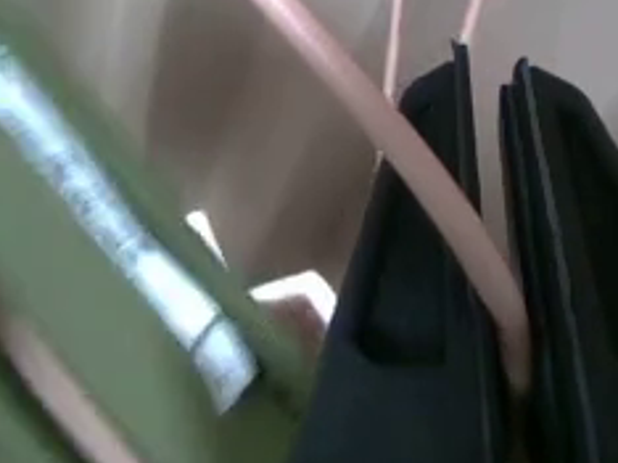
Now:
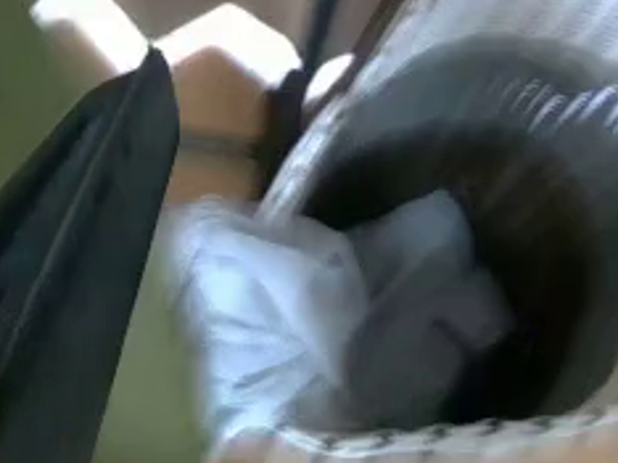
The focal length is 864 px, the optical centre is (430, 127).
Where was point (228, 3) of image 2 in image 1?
[312, 268]
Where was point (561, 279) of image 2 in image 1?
out of view
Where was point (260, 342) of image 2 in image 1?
out of view
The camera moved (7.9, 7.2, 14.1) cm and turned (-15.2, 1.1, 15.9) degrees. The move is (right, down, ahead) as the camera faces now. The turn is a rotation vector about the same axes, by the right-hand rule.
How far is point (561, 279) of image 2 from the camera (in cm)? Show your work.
Match in image 1: out of view, so can't triangulate
Depth ≈ 94.7 cm
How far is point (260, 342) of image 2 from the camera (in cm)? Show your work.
Match in image 1: out of view, so can't triangulate
Depth ≈ 50.8 cm
